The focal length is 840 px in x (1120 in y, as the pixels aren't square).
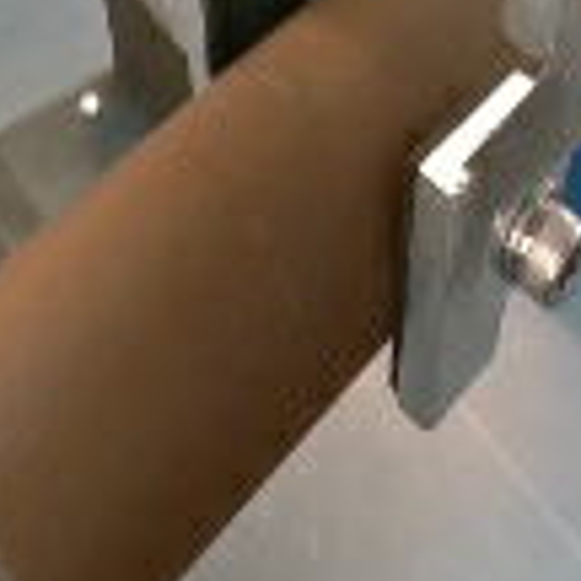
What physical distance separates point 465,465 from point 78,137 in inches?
8.88

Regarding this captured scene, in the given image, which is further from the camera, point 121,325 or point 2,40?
point 2,40

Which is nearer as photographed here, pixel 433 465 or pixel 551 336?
pixel 433 465

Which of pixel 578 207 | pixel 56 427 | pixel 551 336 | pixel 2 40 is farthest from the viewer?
pixel 2 40

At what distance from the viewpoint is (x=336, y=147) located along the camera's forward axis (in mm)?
115

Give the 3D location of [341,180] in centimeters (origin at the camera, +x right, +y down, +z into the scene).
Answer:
(0.7, -1.1, 11.4)

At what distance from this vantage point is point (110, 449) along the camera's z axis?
9.6 centimetres

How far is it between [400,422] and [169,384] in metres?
0.238

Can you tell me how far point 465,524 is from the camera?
303 millimetres

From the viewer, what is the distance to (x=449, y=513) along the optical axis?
1.002ft

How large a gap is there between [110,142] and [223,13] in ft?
0.948

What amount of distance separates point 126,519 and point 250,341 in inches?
0.88

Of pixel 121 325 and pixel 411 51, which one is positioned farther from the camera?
pixel 411 51

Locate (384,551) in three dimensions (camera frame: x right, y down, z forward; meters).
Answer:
(0.034, 0.071, 0.298)

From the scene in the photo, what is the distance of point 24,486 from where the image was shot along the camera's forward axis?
9.2 cm

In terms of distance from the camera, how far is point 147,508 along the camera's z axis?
9.9cm

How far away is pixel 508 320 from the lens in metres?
0.356

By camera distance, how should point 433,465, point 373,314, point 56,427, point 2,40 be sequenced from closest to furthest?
point 56,427 < point 373,314 < point 433,465 < point 2,40

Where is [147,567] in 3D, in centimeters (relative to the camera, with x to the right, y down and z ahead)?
(-1.7, 2.5, 10.0)

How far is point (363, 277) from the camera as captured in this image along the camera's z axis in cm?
11.5

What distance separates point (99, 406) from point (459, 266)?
0.154 ft

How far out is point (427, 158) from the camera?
10.7 centimetres

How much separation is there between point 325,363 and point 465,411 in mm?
229
